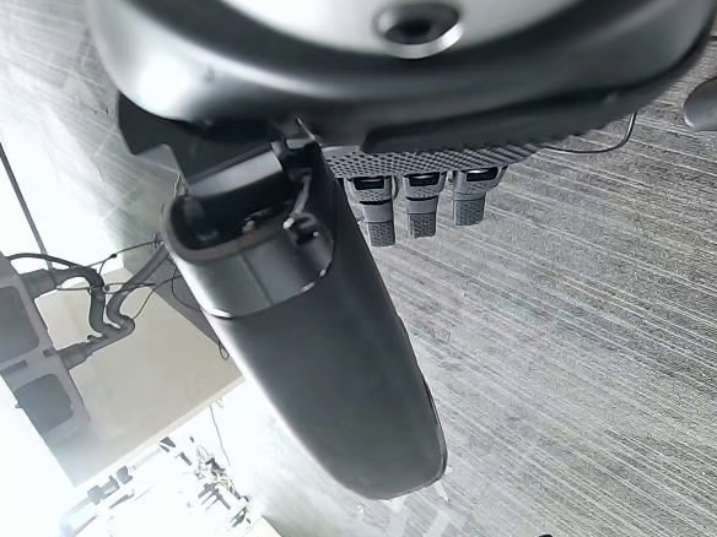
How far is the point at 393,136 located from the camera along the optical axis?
0.205 ft

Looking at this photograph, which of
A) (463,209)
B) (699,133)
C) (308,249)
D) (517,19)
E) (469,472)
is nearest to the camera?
(517,19)

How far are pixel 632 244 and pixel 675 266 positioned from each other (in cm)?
6.6

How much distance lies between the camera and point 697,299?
54.3 cm

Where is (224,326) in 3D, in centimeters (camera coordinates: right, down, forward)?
(-2.5, 1.1, 6.8)

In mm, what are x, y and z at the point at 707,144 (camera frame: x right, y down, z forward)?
(471, -168, 479)

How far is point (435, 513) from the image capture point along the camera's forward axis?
1238mm

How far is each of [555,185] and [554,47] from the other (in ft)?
2.145

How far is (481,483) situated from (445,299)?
584 mm

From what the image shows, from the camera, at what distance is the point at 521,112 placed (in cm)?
5.4

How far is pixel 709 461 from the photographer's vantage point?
61.0cm

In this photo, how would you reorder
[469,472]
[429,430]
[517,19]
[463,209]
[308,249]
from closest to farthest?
1. [517,19]
2. [308,249]
3. [429,430]
4. [463,209]
5. [469,472]

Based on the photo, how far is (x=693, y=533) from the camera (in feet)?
2.207

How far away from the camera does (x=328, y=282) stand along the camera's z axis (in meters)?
0.068

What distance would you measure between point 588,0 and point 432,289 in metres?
0.844

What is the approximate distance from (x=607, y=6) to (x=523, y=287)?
2.416 ft

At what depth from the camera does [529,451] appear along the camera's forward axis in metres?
0.864

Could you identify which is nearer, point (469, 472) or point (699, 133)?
point (699, 133)

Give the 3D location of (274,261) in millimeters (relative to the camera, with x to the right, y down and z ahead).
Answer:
(-14, -1, 63)

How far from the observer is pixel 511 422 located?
0.866 metres

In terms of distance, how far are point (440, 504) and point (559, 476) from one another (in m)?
0.510

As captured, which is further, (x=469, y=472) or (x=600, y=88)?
(x=469, y=472)

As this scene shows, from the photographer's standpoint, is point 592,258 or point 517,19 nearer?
point 517,19
